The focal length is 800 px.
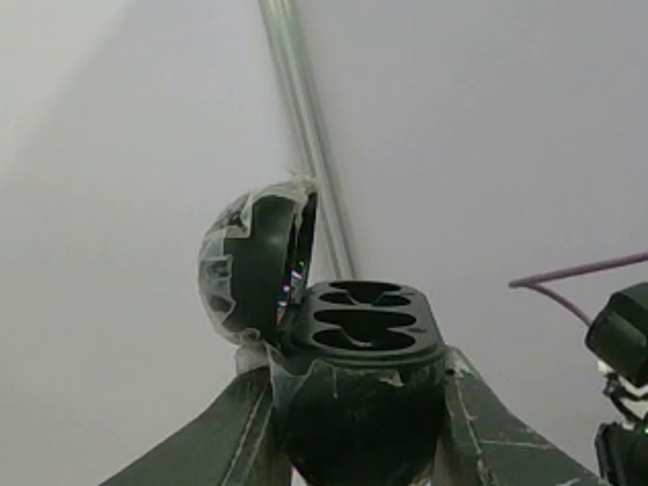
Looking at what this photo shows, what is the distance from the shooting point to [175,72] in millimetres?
966

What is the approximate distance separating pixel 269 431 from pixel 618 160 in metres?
0.797

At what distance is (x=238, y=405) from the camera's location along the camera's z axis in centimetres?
11.3

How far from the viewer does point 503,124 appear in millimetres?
914

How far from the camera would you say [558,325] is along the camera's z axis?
2.978ft

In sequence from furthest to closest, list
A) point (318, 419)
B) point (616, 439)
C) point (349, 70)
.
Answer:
point (349, 70) → point (616, 439) → point (318, 419)

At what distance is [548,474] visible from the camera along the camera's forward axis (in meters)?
0.086

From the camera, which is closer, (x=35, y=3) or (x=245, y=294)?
(x=245, y=294)

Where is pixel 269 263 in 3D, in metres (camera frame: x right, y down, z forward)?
(-0.008, 0.003, 0.123)

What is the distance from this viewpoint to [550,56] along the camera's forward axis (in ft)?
2.819

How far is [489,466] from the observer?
0.290ft

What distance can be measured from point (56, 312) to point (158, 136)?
0.243 meters

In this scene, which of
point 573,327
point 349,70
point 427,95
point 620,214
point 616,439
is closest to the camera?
point 616,439

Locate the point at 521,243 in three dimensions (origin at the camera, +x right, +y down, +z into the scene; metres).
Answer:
(0.231, 0.000, 0.924)

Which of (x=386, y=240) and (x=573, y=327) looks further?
(x=386, y=240)

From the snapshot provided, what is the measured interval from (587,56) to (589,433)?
0.420 meters

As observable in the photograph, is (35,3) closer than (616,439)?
No

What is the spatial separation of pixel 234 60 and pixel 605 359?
0.635m

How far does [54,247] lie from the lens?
81.4 cm

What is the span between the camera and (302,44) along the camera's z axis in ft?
3.591

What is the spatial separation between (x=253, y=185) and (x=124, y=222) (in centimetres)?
20.1

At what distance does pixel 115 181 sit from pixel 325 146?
324 millimetres

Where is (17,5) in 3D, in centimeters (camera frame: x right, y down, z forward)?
(-31.0, -24.1, 82.7)
